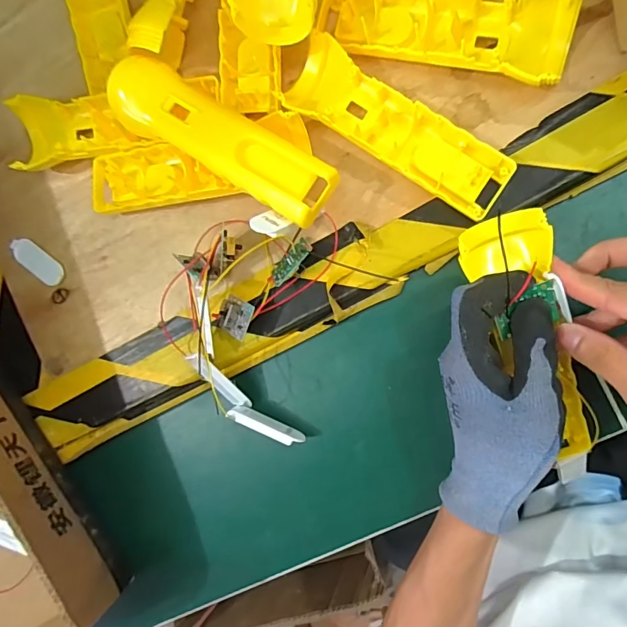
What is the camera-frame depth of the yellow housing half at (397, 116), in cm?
29.5
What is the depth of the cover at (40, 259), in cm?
35.1
